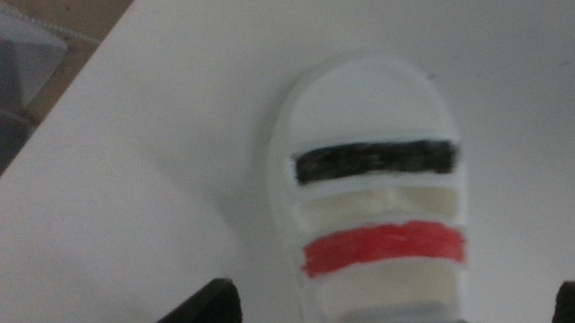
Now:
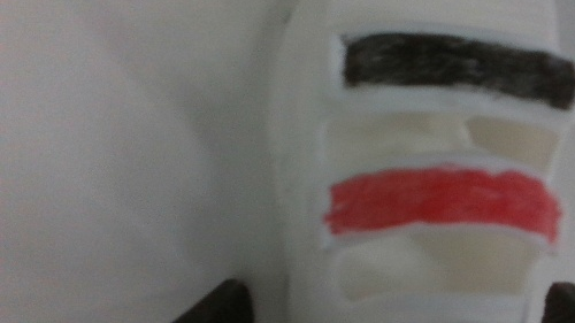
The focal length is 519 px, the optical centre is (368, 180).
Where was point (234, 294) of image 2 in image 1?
on the gripper
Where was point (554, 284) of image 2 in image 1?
on the gripper
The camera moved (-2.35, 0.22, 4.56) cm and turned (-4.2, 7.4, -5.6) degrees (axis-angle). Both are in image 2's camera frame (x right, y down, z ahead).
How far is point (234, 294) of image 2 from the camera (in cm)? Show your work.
Match in image 1: it moves with the camera, so can't triangulate
Estimated depth ≈ 10.5 cm
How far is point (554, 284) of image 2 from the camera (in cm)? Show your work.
Match in image 1: it moves with the camera, so can't triangulate
Estimated depth ≈ 11.5 cm
